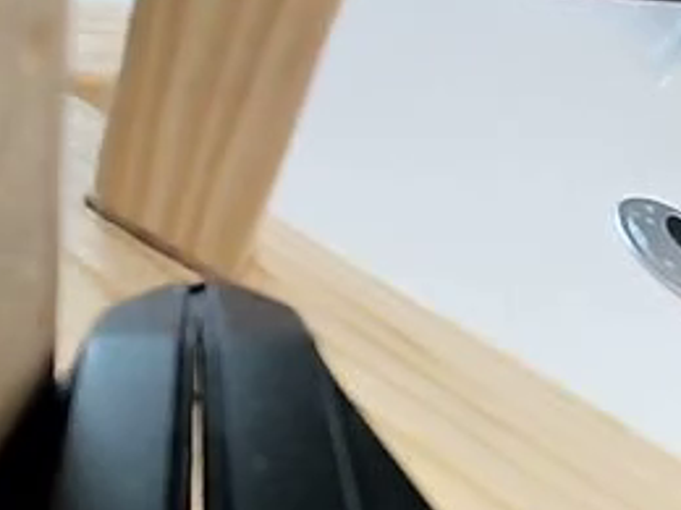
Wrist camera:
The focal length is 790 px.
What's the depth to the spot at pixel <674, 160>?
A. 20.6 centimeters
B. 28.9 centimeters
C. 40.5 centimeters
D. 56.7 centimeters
C.
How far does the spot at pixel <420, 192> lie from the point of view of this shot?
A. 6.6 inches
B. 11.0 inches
B.
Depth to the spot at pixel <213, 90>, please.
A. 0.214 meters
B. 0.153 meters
B.
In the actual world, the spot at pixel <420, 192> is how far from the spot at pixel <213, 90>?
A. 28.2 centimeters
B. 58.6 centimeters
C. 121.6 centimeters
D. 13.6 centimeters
D.
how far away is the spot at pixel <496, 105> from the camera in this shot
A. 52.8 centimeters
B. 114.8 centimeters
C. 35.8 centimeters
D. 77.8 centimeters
C.
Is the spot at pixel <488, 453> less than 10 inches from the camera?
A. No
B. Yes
B.
